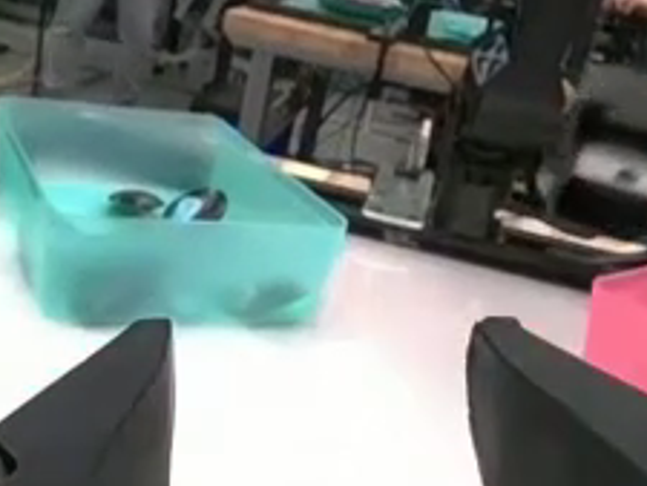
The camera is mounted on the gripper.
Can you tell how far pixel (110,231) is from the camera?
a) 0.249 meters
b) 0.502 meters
b
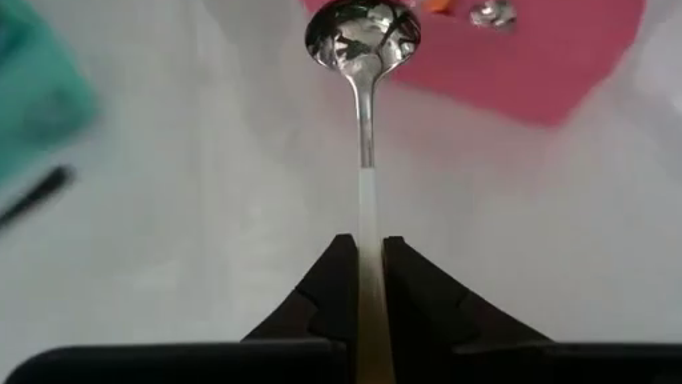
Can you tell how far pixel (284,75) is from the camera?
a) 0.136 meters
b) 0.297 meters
b
